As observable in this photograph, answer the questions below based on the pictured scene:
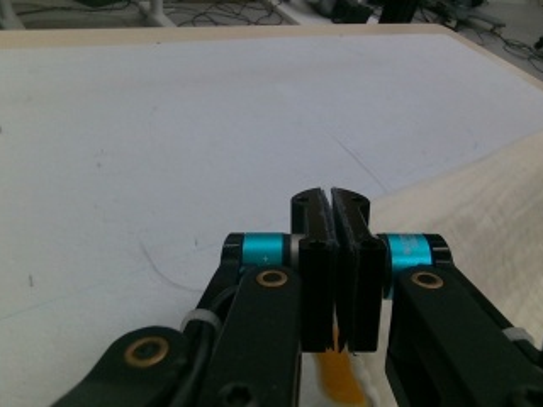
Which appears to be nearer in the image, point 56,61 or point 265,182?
point 265,182

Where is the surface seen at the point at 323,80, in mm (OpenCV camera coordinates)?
(45, -106, 315)

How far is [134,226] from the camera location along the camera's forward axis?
0.569ft

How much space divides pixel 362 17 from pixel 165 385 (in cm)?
244.9

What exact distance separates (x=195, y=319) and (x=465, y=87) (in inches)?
15.68

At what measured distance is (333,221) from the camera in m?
0.10

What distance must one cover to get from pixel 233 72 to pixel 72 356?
23.3 cm

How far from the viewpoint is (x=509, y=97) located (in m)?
0.38

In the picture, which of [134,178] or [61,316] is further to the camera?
[134,178]

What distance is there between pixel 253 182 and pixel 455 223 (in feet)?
0.35

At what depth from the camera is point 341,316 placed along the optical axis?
0.275 feet

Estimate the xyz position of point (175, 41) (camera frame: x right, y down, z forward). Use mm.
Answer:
(-81, -138, 316)

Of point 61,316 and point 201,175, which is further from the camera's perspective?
point 201,175

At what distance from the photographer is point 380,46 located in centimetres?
40.4

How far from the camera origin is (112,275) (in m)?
0.15

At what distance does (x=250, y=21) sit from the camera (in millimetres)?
2066

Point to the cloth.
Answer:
[542, 195]

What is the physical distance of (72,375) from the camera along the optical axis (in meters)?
0.13
